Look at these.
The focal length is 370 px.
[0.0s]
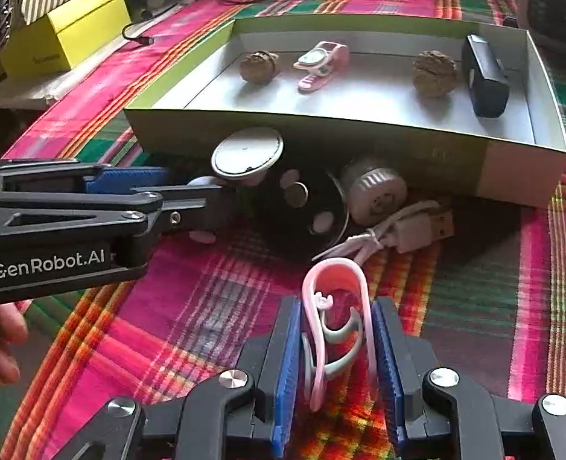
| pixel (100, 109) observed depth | 12.3 inches |
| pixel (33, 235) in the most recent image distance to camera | 3.1 inches |
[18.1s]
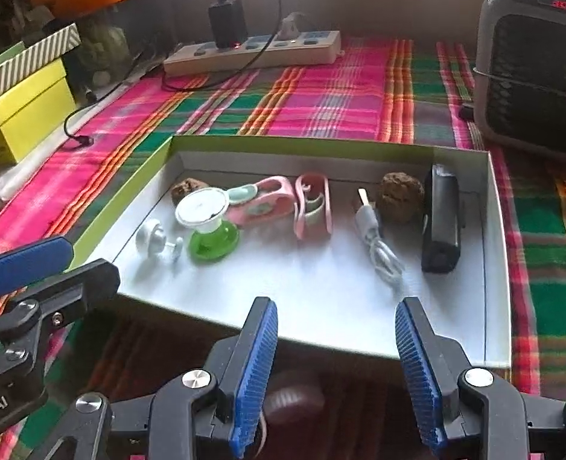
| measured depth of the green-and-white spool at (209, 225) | 8.5 inches |
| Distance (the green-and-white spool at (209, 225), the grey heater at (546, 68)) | 9.9 inches |
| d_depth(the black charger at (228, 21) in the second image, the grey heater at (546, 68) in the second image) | 10.2 inches |
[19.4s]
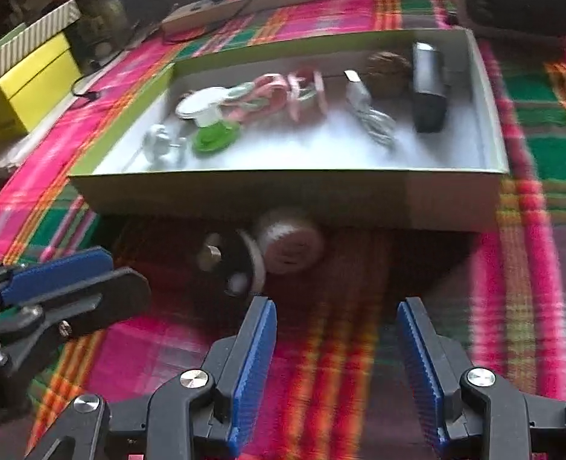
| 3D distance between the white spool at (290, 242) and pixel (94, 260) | 3.7 inches |
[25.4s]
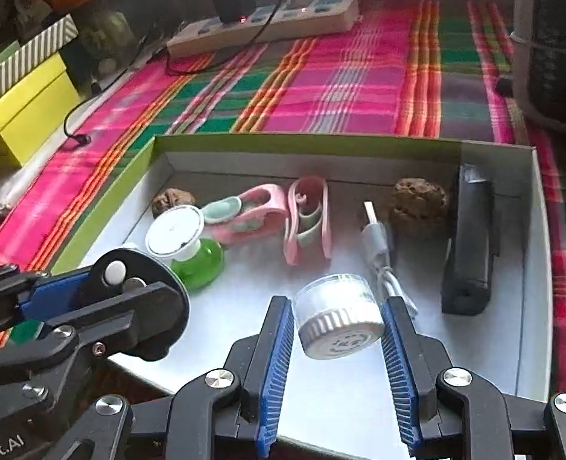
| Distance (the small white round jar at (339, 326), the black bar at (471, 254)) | 2.7 inches |
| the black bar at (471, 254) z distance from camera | 5.2 inches |
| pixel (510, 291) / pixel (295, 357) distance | 3.9 inches |
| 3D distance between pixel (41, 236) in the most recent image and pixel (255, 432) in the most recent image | 12.1 inches |
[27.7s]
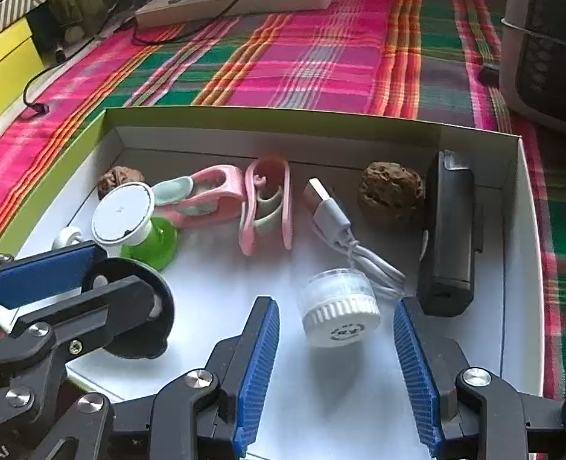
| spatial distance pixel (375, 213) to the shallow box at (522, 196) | 2.4 inches |
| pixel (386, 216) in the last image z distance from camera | 5.8 inches |
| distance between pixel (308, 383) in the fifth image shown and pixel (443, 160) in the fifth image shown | 4.2 inches |
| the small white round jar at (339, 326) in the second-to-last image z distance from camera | 4.0 inches |
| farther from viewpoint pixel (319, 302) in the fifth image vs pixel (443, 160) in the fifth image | Pixel (443, 160) in the fifth image |
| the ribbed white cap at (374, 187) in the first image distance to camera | 5.6 inches |
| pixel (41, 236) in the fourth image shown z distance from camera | 11.3 inches |
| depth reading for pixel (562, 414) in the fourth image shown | 2.1 inches |
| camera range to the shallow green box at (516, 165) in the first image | 5.2 inches |
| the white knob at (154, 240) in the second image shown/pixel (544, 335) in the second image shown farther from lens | The white knob at (154, 240) in the second image shown |
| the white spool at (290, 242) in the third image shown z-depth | 5.7 inches |
